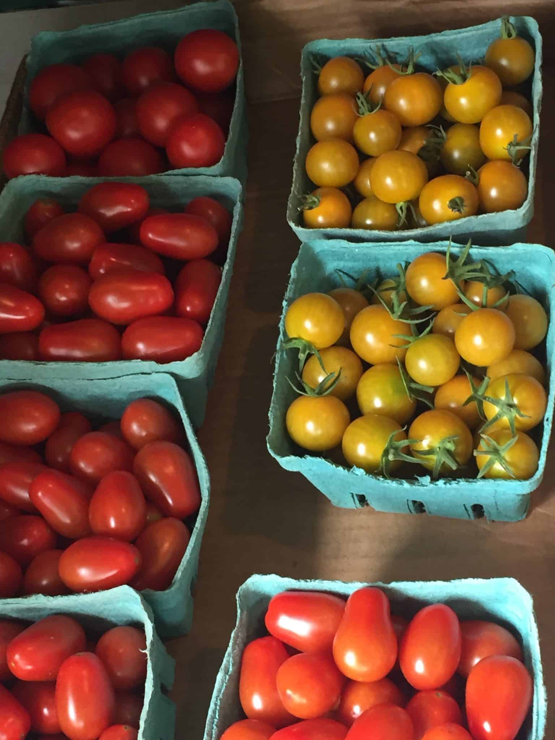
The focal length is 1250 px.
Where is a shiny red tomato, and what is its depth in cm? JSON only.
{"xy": [365, 637], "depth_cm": 50.9}
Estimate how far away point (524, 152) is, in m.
0.656
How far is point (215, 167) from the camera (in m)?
0.702
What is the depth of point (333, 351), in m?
0.619
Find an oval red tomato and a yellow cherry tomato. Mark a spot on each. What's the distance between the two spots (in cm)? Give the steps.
Oval red tomato: at (98, 564), depth: about 56.3 cm
Yellow cherry tomato: at (511, 457), depth: about 56.3 cm
Difference in the image plane: about 19.2 cm
Depth difference = 56.3 - 56.3 = 0.0 cm
Straight-line distance = sqrt(difference in the image plane^2 + depth difference^2) = sqrt(19.2^2 + 0.0^2) = 19.2 cm
